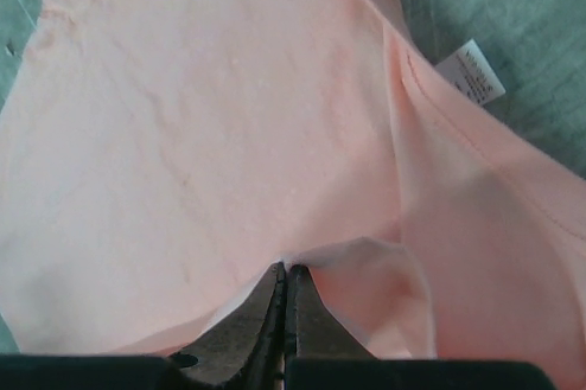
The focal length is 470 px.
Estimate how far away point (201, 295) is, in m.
0.342
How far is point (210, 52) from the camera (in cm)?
26.9
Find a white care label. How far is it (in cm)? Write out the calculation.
Pixel: (475, 71)
Opposite edges: (453, 53), (490, 101)
Size in pixels = √((490 - 453)² + (101 - 53)²) = 61 px
Real size ≈ 2.5 cm
Depth = focal length × real size / size in pixels = 470 × 2.5 / 61 = 19.3 cm
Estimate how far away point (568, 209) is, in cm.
17.6
